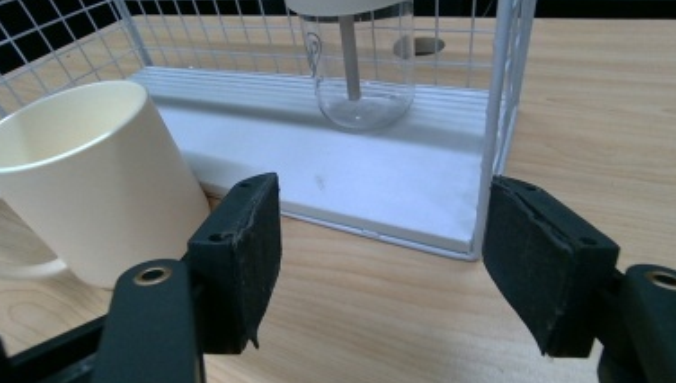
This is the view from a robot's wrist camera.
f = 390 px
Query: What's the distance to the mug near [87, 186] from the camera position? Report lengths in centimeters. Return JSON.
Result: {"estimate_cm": 17.8}
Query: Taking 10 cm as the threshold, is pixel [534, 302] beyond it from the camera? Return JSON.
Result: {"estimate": false}
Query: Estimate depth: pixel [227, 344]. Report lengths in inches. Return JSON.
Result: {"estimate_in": 3.0}
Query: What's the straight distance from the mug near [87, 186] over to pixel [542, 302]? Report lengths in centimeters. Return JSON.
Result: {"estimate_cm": 18.5}
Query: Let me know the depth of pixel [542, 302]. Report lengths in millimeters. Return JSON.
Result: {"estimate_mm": 77}
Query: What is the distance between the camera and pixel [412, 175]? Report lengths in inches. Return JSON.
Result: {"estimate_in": 9.2}
